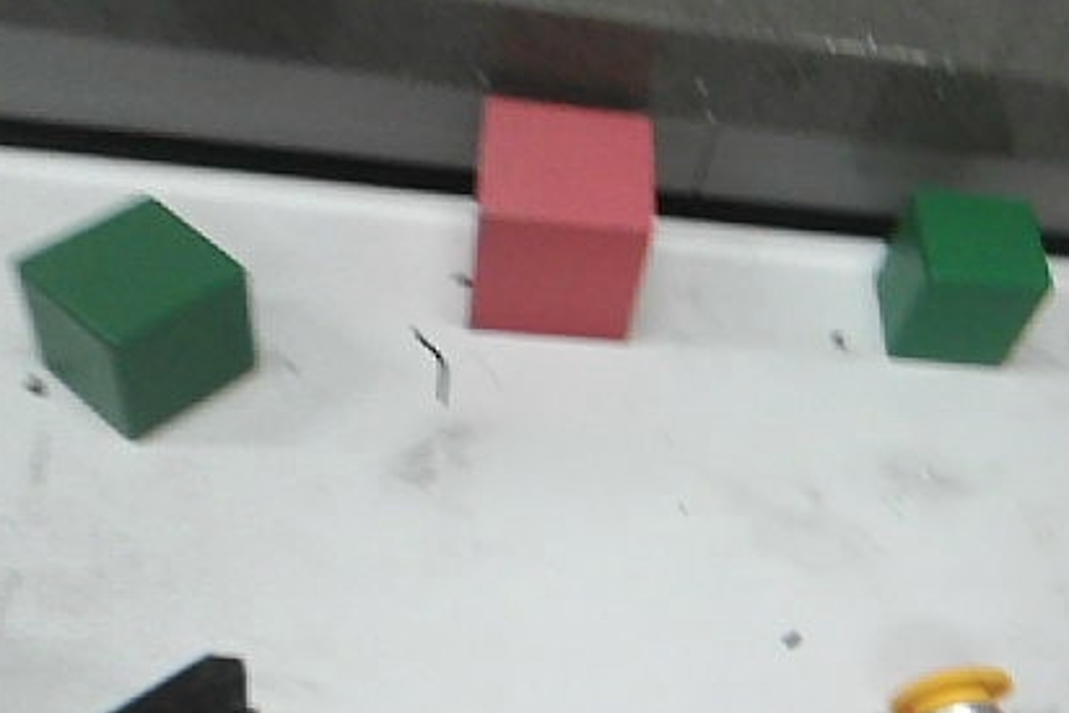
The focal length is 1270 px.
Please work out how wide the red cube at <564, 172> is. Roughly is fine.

6 cm, roughly.

